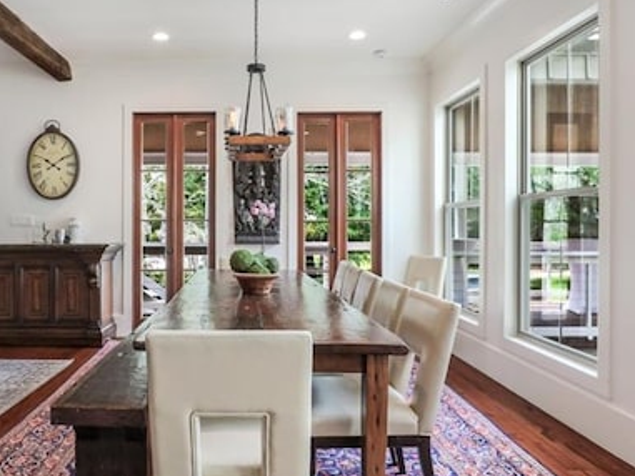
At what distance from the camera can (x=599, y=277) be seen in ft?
10.3

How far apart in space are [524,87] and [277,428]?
3.37 meters

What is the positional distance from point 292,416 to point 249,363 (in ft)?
0.69

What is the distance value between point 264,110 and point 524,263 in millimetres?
2857

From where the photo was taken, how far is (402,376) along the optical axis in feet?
8.05

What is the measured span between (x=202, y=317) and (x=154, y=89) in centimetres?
376

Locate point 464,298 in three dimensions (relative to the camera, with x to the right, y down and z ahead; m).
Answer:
(1.31, 0.55, 5.15)

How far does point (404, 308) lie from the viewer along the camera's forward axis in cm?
246

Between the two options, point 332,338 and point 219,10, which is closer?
point 332,338

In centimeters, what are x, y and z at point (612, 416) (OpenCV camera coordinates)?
(147, 90, 298)

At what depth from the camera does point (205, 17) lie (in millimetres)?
4099

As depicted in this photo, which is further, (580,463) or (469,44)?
(469,44)

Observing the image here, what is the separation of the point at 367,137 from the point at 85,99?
2982 millimetres

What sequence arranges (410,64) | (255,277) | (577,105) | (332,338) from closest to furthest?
(332,338) → (255,277) → (577,105) → (410,64)

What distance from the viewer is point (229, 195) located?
17.6ft

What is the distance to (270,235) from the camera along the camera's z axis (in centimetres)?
541

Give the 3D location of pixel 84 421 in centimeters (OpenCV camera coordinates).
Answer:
(-89, 70, 192)

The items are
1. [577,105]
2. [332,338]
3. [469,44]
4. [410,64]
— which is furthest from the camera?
[410,64]

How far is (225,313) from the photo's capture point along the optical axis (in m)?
2.28

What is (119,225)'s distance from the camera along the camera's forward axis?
5.22 metres

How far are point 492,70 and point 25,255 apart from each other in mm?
4371

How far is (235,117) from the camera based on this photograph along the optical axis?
10.1ft

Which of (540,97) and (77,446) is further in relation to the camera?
(540,97)
